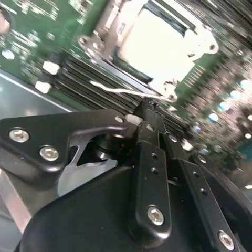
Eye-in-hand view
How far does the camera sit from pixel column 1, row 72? Roughly 7.6 in from the viewpoint.
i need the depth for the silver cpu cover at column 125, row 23 Around 6.4 in.
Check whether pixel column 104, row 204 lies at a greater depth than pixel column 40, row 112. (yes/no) No.
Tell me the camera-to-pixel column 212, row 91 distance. The camera is 7.5 in from pixel column 212, row 91.
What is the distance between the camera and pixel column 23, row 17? 6.7 in, roughly.
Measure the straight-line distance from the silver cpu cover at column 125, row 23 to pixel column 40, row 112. The distance is about 4.4 in.
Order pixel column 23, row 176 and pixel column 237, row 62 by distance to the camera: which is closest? Pixel column 23, row 176 is in front.
